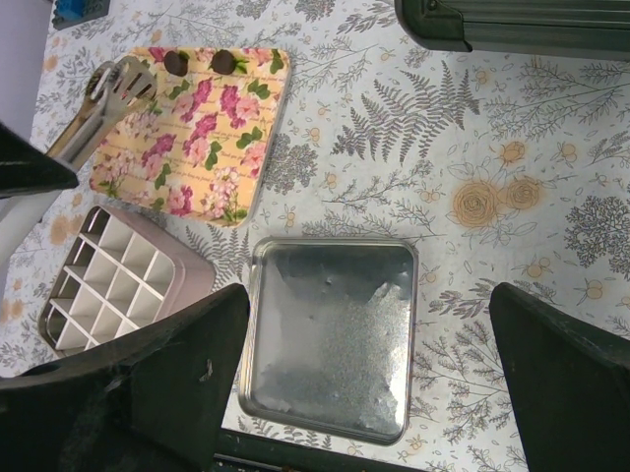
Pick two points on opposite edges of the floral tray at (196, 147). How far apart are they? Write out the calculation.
Actual span: about 21.4 cm
Edges: (165, 211), (209, 48)
Span in the image = sqrt((209 - 165)^2 + (211 - 48)^2) = 169 px
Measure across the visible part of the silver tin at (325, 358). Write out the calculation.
Actual span: about 18.8 cm
Edges: (320, 431), (335, 239)
Span in the image = sqrt((335 - 320)^2 + (431 - 239)^2) = 193 px
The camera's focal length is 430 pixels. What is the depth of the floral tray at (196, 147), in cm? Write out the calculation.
Distance = focal length * actual span / span in the image = 430 * 21.4 / 169 = 54.4 cm
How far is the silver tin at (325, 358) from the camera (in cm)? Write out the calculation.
Distance = focal length * actual span / span in the image = 430 * 18.8 / 193 = 41.9 cm
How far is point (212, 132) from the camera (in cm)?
52.2
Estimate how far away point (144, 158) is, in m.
0.57
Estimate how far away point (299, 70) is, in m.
0.49
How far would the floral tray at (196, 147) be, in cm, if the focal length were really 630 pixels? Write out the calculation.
Distance = focal length * actual span / span in the image = 630 * 21.4 / 169 = 79.8 cm
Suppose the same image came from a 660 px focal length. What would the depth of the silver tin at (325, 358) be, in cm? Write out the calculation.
Distance = focal length * actual span / span in the image = 660 * 18.8 / 193 = 64.3 cm
